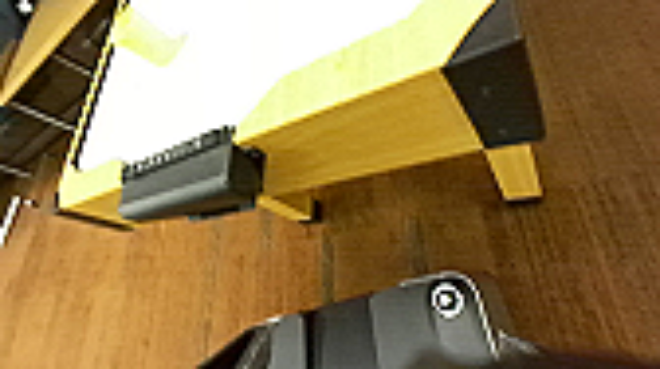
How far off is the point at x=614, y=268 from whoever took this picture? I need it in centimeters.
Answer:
Looks like 75.8 centimeters.
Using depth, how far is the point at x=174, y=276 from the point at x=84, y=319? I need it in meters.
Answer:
My estimate is 0.927 meters.
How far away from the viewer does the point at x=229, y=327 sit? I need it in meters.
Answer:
About 1.371 meters from the camera.
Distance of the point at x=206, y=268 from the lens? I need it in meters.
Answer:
Maybe 1.583 meters.
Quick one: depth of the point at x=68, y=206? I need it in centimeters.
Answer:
Approximately 63.5 centimeters.
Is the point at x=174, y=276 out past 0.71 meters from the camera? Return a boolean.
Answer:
true
